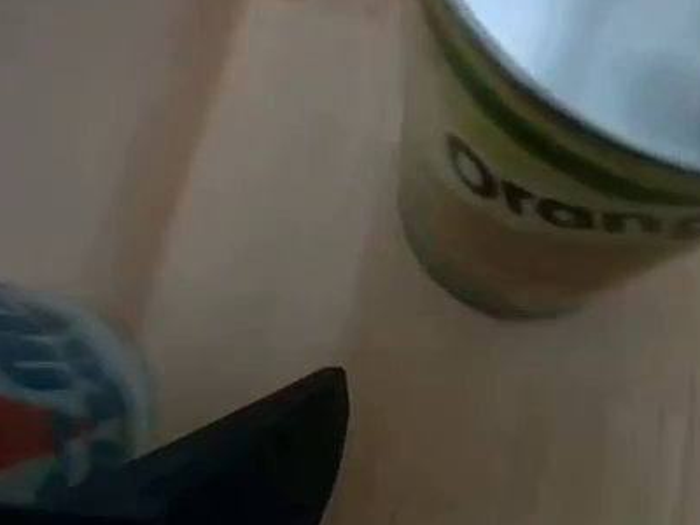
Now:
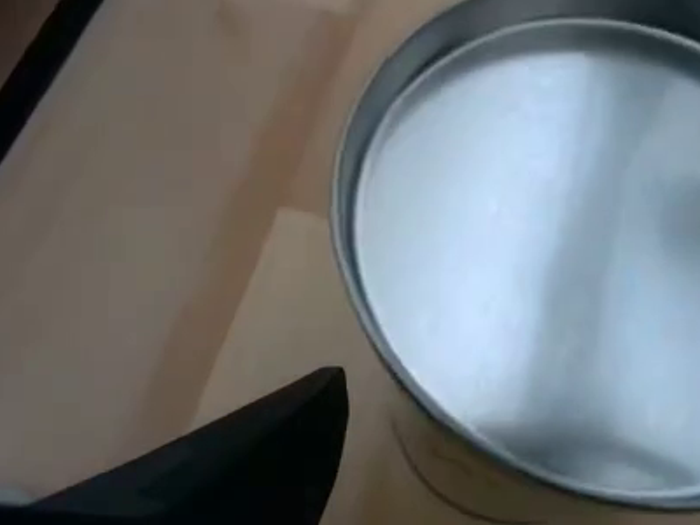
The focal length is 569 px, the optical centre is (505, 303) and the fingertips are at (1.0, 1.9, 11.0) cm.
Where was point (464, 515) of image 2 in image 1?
[469, 308]
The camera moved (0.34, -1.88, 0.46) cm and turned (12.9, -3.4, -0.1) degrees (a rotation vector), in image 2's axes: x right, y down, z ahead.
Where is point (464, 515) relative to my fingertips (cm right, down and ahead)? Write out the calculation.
Same point in image 1: (469, 308)
Lens distortion: small
Without the rotation = (469, 308) rotated by (-12.9, 3.4, 0.1) degrees = (502, 438)
Parallax in y = 438 − 515 = -77 px
Pixels from centre = 438 − 303 = 135 px
Depth = (focal length × move down − pixels from centre × move ahead) ÷ parallax = (569 × (-1.88) − 135 × 0.46) ÷ (-77) = (-1069.72 − 62.1) ÷ (-77) = -1131.82 ÷ (-77) = 14.7 cm
Right of the camera = (x − centre x) × depth ÷ focal length = (464 − 505) × 14.7 ÷ 569 = -1.1 cm
Down from the camera = (y − centre y) × depth ÷ focal length = (515 − 303) × 14.7 ÷ 569 = 5.5 cm
Offset = (right, down, depth) − fingertips = (-1.1, 5.5, 14.7) − (1.0, 1.9, 11.0) = (-2.1, 3.6, 3.7) cm
Between the fingers? no
